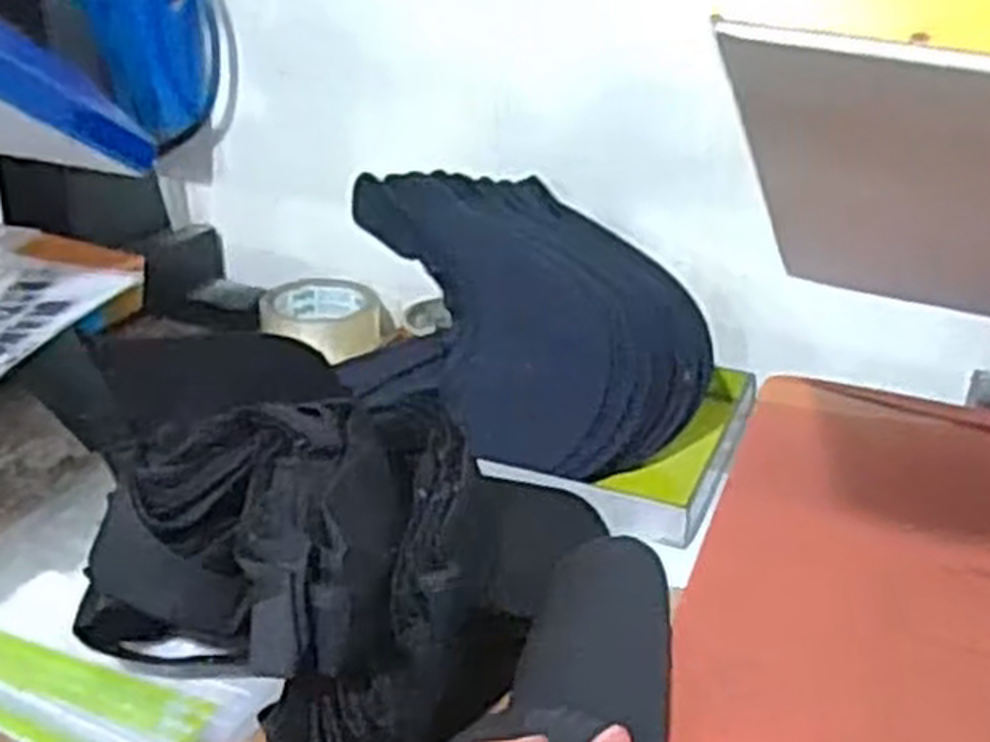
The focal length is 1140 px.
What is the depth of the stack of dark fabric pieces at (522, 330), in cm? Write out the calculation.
Edge pixels: (350, 205), (704, 400)
Real size ≈ 29.6 cm
Apparent size = √((704 − 350)² + (400 − 205)²) = 404 px
Depth = focal length × real size / apparent size = 1140 × 29.6 / 404 = 83.5 cm
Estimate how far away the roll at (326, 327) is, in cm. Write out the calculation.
Edge pixels: (271, 288), (385, 343)
Real size ≈ 11.1 cm
Apparent size = √((385 − 271)² + (343 − 288)²) = 127 px
Depth = focal length × real size / apparent size = 1140 × 11.1 / 127 = 99.6 cm
